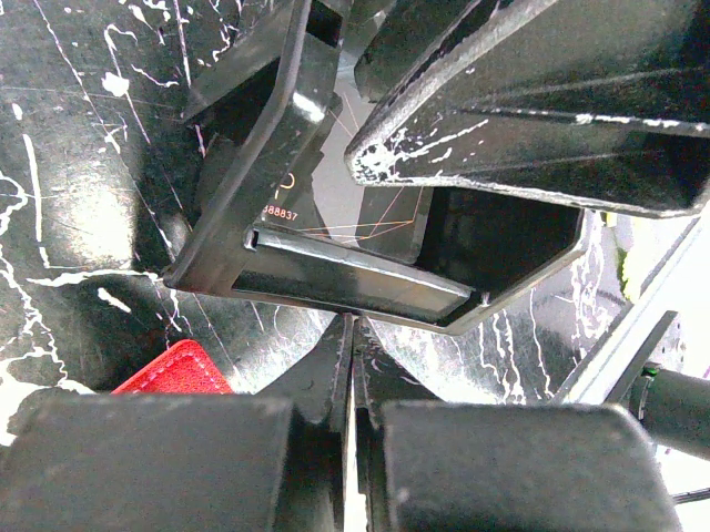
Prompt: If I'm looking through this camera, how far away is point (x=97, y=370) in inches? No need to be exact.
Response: 5 inches

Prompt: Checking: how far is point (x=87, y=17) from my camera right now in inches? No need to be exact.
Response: 5 inches

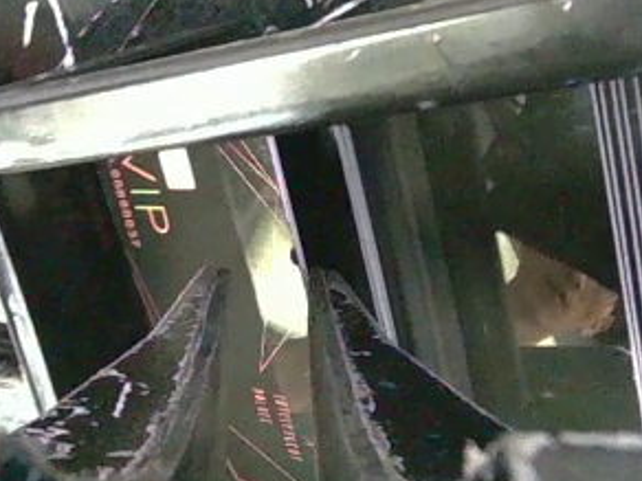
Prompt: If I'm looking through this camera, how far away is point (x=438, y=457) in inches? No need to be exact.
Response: 3 inches

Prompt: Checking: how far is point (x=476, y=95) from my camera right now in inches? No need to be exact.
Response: 3 inches

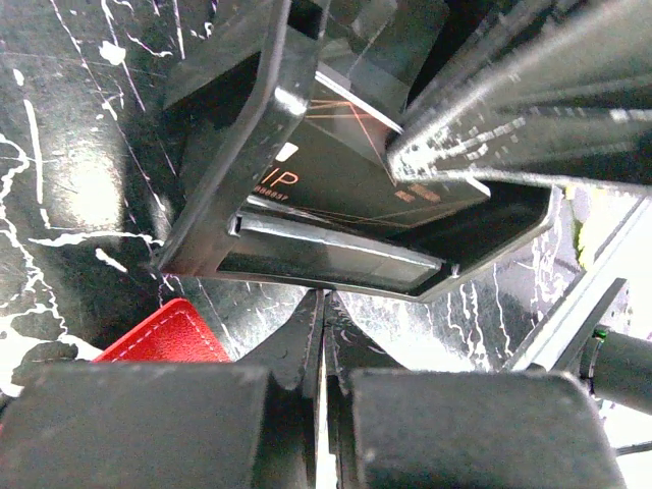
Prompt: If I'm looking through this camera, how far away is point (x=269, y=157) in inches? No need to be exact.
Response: 3 inches

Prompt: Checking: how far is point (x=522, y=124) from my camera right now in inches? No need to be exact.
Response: 4 inches

